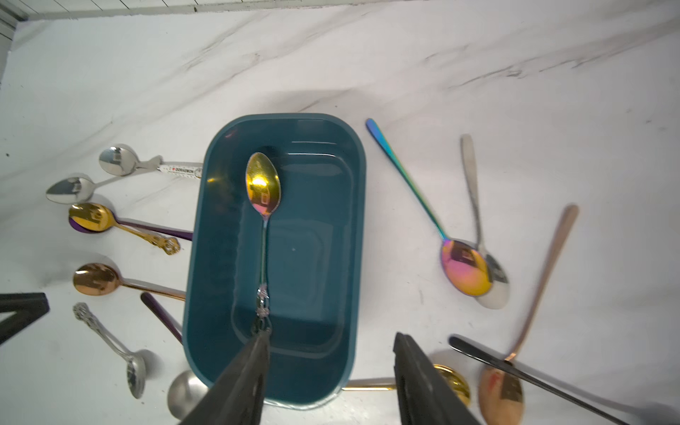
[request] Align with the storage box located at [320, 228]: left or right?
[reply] Left
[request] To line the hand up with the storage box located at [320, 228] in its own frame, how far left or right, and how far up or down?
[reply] Left 1.4 cm / down 5.2 cm
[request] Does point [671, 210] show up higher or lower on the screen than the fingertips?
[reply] Higher
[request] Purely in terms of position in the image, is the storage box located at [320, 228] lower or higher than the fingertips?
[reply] Higher
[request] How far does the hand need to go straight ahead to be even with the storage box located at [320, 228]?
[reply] 17.8 cm
